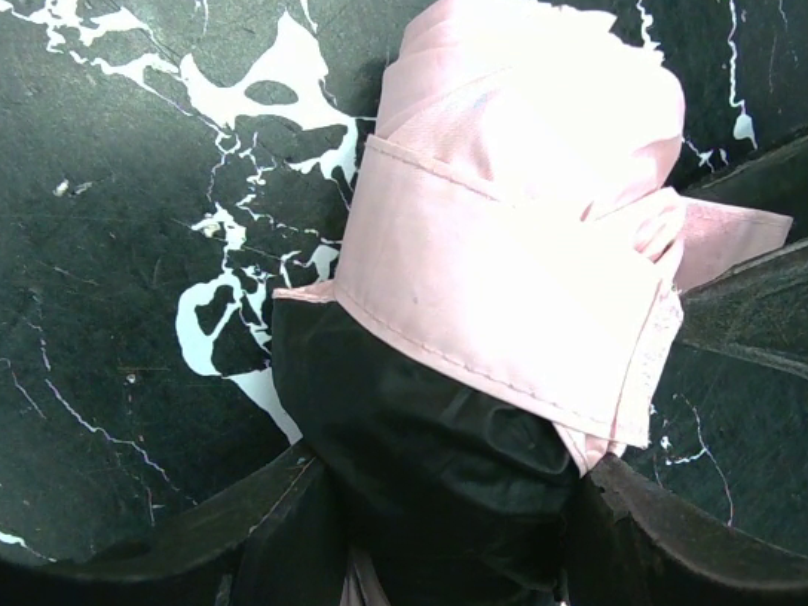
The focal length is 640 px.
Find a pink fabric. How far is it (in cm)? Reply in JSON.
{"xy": [523, 245], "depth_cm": 10.3}
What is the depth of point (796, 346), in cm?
13.7
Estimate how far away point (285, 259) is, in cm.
13.7
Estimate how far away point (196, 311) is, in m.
0.13
